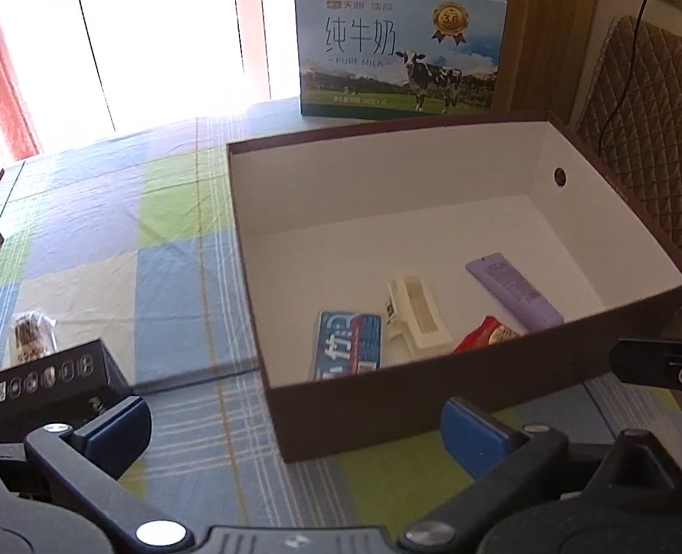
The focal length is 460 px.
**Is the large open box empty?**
No, there are several items inside it.

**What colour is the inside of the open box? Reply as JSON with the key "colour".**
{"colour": "white"}

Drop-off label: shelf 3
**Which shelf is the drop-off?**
Shelf 3

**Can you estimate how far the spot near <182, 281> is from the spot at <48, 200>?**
10.5 inches

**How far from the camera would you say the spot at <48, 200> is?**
20.1 inches

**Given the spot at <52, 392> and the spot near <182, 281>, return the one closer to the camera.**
The spot at <52, 392>

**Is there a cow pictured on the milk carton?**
Yes, there is.

